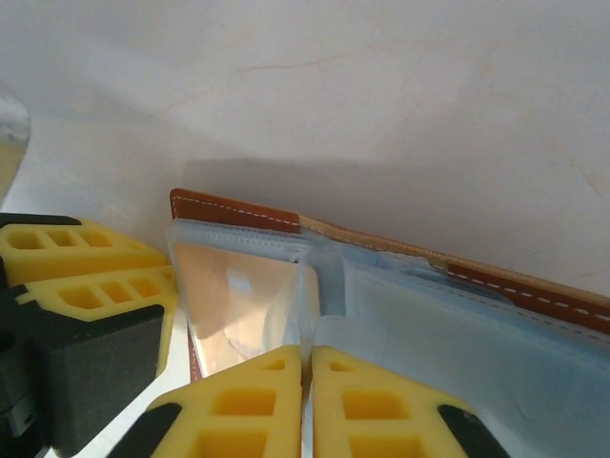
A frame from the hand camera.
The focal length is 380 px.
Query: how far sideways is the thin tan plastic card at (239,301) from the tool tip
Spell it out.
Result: twenty-four millimetres to the left
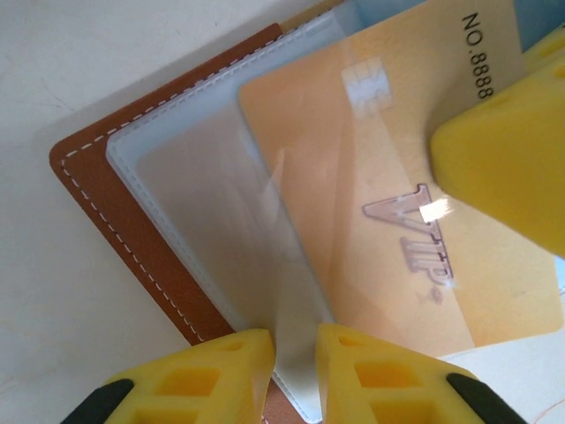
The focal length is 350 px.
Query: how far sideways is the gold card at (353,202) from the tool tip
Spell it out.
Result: fifteen millimetres to the right
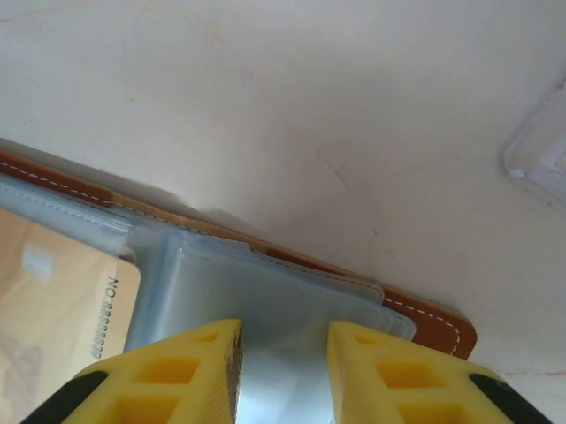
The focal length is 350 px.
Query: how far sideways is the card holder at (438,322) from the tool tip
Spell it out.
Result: thirty-nine millimetres to the right
